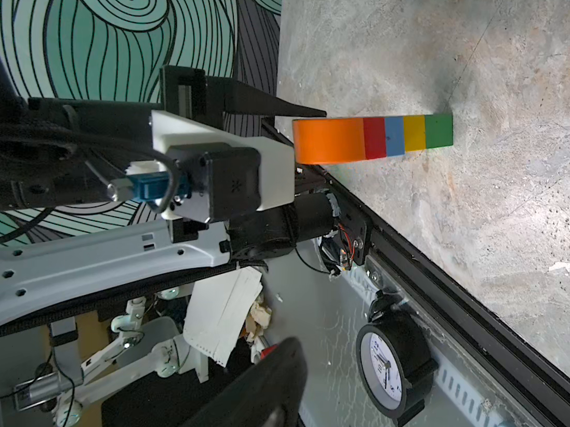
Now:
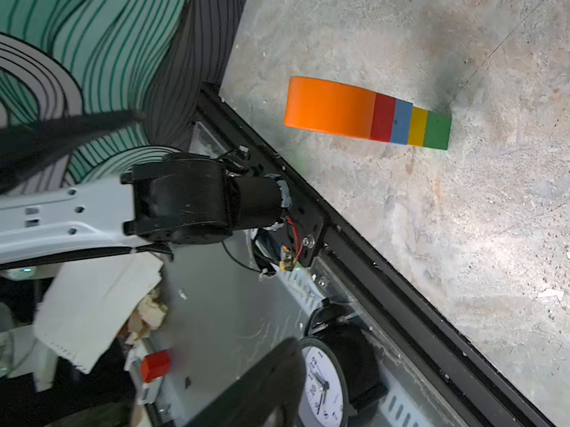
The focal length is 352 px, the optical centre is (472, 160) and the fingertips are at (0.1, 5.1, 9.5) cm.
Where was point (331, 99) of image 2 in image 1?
[325, 134]
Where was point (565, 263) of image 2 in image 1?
[568, 236]
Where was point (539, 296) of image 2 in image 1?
[550, 270]
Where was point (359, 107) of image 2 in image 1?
[351, 134]
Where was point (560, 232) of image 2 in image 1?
[560, 207]
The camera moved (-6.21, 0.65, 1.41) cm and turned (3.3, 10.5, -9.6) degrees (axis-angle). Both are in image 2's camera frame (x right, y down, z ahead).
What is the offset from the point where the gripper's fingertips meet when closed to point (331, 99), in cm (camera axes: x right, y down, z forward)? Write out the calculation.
Same point in image 1: (325, 134)
Lens distortion: small
Without the rotation = (325, 134) rotated by (-3.3, -10.5, 9.6) degrees = (249, 121)
Shift in x = 249 - 331 = -82 px
Pixels from centre = 249 - 472 = -223 px
Depth = (focal length * move right - pixels from centre * move ahead) / shift = (352 * (-6.21) - (-223) * 1.41) / (-82) = (-2185.92 - (-314.43)) / (-82) = -1871.49 / (-82) = 22.8 cm
Right of the camera ≈ -9.2 cm
Down from the camera ≈ -3.7 cm
Offset = (right, down, depth) - fingertips = (-9.2, -3.7, 22.8) - (0.1, 5.1, 9.5) = (-9.3, -8.8, 13.3) cm
Is that point where the fingertips would close? no
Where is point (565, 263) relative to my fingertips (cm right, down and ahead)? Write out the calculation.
Same point in image 1: (568, 236)
Lens distortion: small
Without the rotation = (568, 236) rotated by (-3.3, -10.5, 9.6) degrees = (487, 264)
Shift in x = 487 - 565 = -78 px
Pixels from centre = 487 - 472 = 15 px
Depth = (focal length * move right - pixels from centre * move ahead) / shift = (352 * (-6.21) - 15 * 1.41) / (-78) = (-2185.92 - 21.15) / (-78) = -2207.07 / (-78) = 28.3 cm
Right of the camera ≈ 7.4 cm
Down from the camera ≈ 7.7 cm
Offset = (right, down, depth) - fingertips = (7.4, 7.7, 28.3) - (0.1, 5.1, 9.5) = (7.3, 2.6, 18.8) cm
Is that point where the fingertips would close? no
